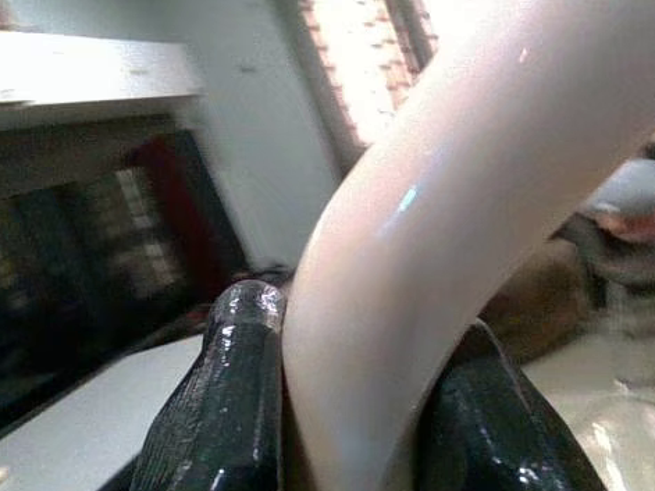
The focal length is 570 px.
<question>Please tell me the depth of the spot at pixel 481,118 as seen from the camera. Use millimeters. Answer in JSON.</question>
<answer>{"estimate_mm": 61}</answer>
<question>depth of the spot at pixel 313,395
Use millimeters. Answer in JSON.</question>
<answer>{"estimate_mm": 67}</answer>
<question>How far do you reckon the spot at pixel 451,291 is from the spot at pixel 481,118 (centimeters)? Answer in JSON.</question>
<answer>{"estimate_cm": 1.9}</answer>
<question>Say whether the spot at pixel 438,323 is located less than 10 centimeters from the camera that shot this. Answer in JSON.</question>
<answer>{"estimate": true}</answer>
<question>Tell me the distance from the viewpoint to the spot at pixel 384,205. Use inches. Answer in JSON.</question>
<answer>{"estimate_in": 2.5}</answer>
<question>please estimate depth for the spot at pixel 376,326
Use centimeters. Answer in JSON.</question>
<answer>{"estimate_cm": 6.3}</answer>
